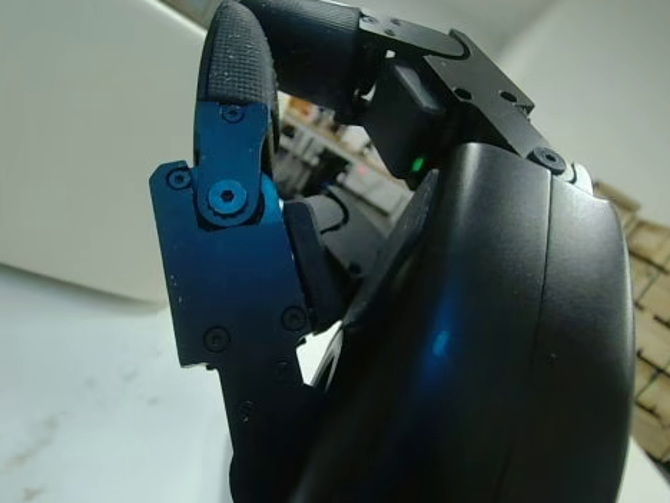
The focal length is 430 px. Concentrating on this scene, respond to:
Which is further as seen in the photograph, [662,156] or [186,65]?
[662,156]

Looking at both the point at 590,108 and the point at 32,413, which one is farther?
the point at 590,108

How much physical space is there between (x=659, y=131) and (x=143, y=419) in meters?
3.671

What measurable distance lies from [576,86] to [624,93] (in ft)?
1.036

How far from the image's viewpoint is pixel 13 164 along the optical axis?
21.2 centimetres

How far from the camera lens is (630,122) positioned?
295.4 centimetres

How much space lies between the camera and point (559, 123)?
9.993ft

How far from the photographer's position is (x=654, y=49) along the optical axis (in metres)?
2.854

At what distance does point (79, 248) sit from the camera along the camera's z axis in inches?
9.40

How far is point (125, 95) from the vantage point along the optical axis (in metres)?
0.214

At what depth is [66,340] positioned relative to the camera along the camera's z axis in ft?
0.688

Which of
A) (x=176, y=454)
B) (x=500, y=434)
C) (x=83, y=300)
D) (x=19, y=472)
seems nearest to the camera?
(x=500, y=434)

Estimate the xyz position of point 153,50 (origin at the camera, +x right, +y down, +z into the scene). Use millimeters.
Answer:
(-89, -98, 208)

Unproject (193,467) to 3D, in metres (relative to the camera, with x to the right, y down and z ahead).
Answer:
(-0.061, 0.094, 0.187)

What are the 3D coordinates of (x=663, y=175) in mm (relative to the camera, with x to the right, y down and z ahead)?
(2247, -520, 2959)

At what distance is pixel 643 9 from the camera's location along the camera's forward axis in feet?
9.240

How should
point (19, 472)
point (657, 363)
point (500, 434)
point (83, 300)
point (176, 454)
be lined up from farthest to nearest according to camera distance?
point (657, 363) > point (83, 300) > point (176, 454) > point (19, 472) > point (500, 434)

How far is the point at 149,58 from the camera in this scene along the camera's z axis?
209 mm

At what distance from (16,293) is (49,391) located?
0.223 feet

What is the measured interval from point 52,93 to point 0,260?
3.70 inches

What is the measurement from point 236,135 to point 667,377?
344.8 centimetres

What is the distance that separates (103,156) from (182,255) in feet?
0.614

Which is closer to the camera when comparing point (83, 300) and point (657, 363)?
point (83, 300)
